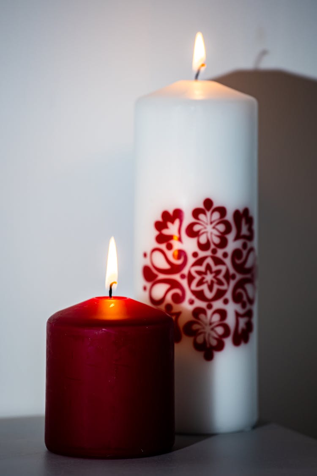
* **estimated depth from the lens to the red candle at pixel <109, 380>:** 53 centimeters
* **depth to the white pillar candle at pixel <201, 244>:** 60 centimeters
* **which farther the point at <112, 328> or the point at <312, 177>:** The point at <312, 177>
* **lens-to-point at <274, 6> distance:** 73 centimeters
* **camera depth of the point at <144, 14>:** 69 centimeters
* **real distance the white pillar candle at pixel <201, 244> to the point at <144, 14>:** 18 centimeters
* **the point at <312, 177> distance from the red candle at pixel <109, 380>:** 28 centimeters
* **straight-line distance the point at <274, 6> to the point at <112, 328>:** 31 centimeters
